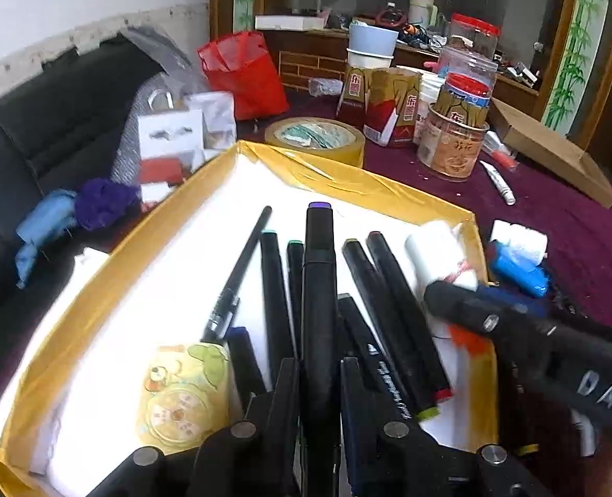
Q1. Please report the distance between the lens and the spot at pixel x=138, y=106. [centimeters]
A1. 95.6 cm.

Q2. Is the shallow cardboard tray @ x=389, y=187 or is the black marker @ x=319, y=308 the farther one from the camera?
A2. The shallow cardboard tray.

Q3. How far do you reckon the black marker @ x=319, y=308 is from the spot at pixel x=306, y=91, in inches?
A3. 54.2 in.

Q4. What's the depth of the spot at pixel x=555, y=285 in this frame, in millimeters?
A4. 252 mm.

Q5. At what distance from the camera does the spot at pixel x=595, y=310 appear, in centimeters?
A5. 24.3 cm.

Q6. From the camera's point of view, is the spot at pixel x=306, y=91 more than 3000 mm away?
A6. No.

